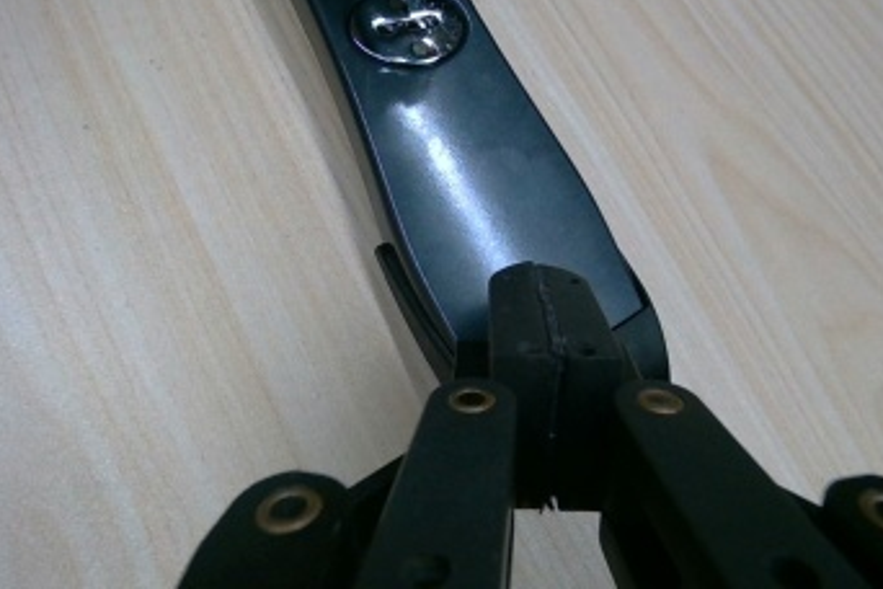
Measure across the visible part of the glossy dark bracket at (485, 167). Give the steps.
Physical size ≈ 4.5 cm
Edges: (380, 224), (551, 133)
Apparent size = √((551 - 380)² + (224 - 133)²) = 194 px
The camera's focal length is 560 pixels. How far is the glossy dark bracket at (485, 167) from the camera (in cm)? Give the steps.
Depth = focal length · physical size / apparent size = 560 · 4.5 / 194 = 13.0 cm
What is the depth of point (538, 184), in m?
0.126
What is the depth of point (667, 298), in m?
0.143
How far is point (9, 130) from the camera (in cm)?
11.6
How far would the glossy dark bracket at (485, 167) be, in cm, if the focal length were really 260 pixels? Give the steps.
Depth = focal length · physical size / apparent size = 260 · 4.5 / 194 = 6.0 cm
